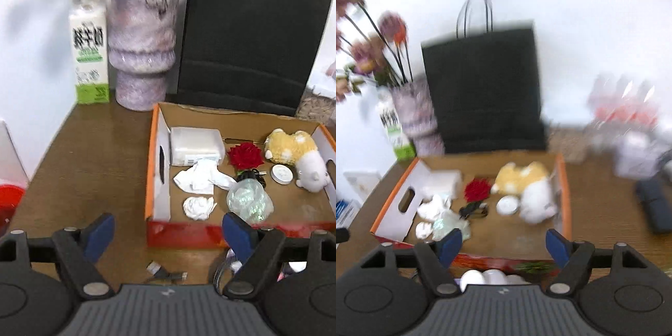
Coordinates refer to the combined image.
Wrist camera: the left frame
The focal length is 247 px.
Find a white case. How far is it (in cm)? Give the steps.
Position in the image: (195, 147)
Edges: (171, 146), (224, 146)
Apparent span = 224 − 171 = 53 px
Actual span ≈ 8.6 cm
Depth = focal length × actual span ÷ apparent span = 247 × 8.6 ÷ 53 = 40.1 cm
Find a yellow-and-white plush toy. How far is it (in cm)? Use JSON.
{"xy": [299, 157], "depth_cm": 39.1}
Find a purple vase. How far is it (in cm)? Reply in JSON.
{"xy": [140, 48], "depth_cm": 39.8}
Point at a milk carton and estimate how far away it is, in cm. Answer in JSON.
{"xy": [89, 51], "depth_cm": 43.5}
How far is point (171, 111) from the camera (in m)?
0.416
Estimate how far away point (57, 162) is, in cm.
38.8
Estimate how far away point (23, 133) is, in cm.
73.0
